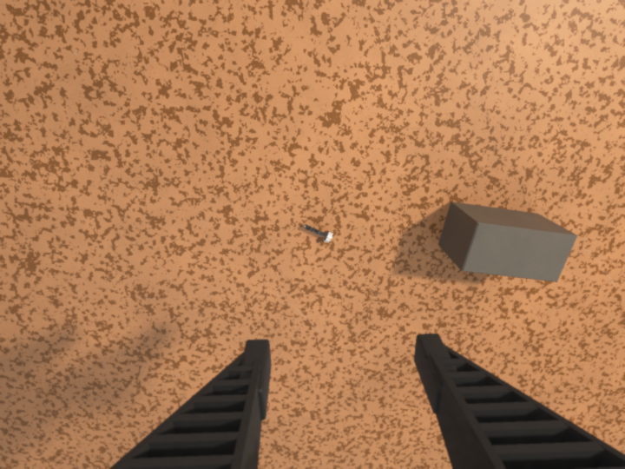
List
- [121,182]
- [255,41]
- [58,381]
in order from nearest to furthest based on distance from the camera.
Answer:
[255,41] → [121,182] → [58,381]

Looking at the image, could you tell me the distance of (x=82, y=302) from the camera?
10.02 inches

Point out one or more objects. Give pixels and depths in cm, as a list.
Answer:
- block (505,242): 21.3 cm
- bolt (325,235): 24.1 cm

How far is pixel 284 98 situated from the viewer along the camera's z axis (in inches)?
8.42

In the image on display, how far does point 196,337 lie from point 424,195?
0.590 feet

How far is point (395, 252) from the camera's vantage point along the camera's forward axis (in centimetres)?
25.4

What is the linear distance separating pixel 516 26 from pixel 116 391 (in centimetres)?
34.6

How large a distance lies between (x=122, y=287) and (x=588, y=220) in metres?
0.31

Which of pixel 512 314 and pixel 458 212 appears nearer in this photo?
pixel 458 212

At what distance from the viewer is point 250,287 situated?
0.26 meters

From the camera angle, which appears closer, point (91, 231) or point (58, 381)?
point (91, 231)

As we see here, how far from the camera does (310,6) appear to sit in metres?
0.20

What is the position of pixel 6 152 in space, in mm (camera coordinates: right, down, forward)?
(-170, -46, 216)

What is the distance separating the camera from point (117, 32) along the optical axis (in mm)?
197

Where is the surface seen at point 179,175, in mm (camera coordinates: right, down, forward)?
(-78, -35, 227)

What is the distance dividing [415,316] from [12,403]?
29.8cm

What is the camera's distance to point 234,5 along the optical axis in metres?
0.20

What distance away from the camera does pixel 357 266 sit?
0.840ft
